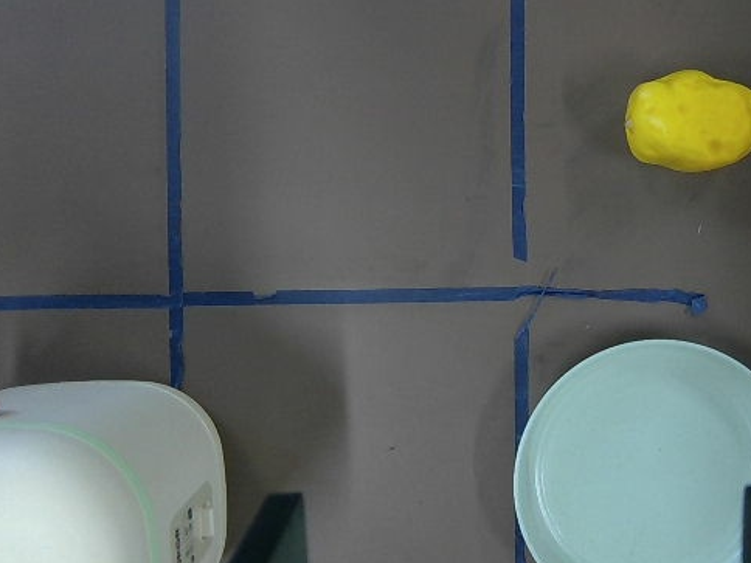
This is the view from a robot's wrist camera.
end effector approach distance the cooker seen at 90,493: 18 centimeters
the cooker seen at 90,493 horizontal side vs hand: Left
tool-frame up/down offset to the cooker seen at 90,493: Down by 8 centimeters
